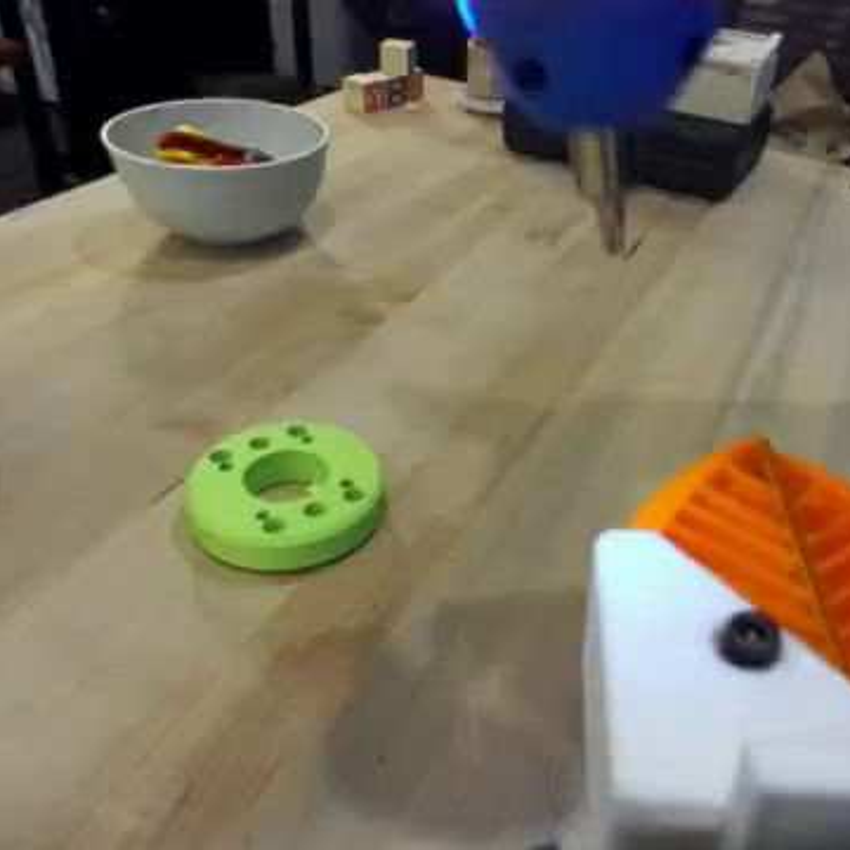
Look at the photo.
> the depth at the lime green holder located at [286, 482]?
around 41.7 cm
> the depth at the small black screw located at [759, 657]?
around 10.8 cm
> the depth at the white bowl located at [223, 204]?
around 57.2 cm
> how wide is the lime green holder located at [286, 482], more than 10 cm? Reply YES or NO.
NO
